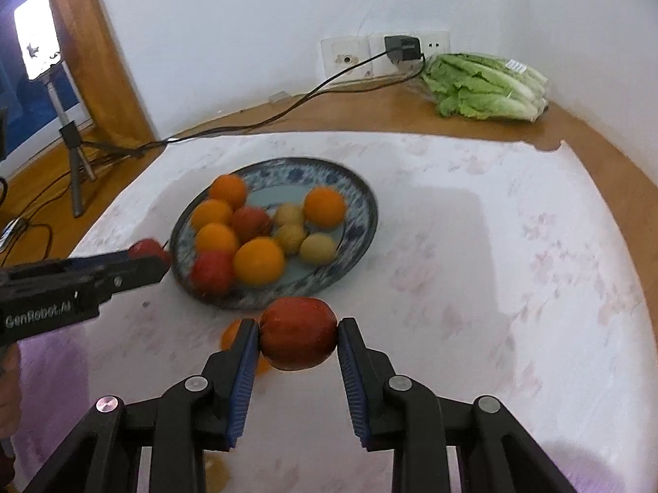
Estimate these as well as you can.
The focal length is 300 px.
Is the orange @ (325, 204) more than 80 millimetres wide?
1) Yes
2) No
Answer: 2
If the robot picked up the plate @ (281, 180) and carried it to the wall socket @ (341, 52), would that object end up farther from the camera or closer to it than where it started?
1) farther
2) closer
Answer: 1
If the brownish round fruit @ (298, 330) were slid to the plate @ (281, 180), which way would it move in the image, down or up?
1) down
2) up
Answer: 2
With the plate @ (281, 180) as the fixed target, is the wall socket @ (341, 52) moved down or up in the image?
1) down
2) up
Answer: 1
